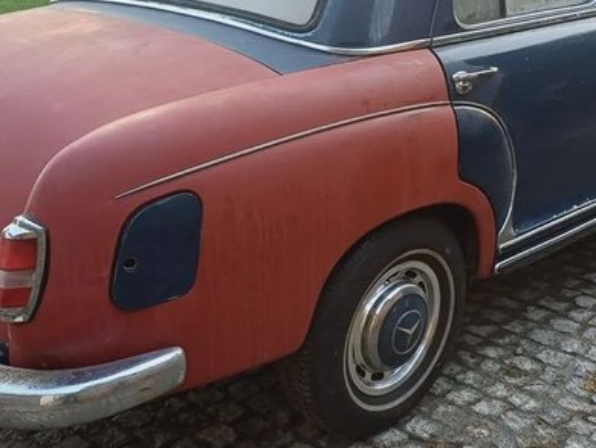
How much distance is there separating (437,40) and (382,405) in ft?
3.91

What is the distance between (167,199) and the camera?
2.17 metres

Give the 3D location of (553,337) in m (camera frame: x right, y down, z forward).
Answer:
(1.02, 0.45, 3.58)

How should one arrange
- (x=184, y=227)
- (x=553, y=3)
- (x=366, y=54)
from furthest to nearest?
(x=553, y=3), (x=366, y=54), (x=184, y=227)

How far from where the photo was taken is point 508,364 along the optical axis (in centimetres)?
339

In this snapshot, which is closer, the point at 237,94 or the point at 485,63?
the point at 237,94

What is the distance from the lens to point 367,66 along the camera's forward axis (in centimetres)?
268

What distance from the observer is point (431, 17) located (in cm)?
287

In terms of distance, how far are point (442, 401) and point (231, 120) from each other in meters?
1.40

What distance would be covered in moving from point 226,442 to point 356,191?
97 cm

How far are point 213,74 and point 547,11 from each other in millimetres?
1421

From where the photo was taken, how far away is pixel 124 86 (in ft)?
8.20

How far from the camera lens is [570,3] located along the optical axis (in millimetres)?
3390

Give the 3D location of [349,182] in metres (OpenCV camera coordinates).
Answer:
(0.14, -0.12, 2.53)

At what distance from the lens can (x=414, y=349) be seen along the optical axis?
3.02 m

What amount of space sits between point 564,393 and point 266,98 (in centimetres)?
158

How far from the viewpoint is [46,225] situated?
6.90 ft

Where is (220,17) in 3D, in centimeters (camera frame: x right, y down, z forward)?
(-25, -68, 294)

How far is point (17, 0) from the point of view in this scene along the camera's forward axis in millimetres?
12879

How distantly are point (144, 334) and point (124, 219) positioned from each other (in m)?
0.30

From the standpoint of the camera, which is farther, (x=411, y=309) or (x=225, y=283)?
(x=411, y=309)

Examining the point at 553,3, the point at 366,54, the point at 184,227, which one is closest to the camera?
the point at 184,227

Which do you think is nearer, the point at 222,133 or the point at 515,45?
the point at 222,133
